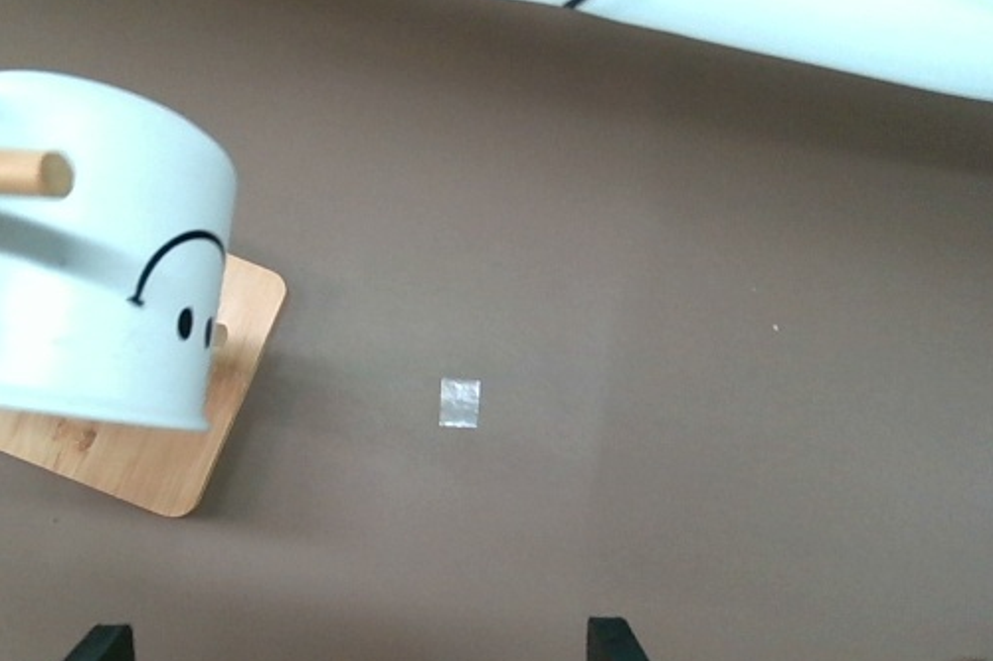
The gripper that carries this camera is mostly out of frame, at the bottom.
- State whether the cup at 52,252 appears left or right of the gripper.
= left
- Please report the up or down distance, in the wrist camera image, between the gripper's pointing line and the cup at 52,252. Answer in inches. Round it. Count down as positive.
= -3
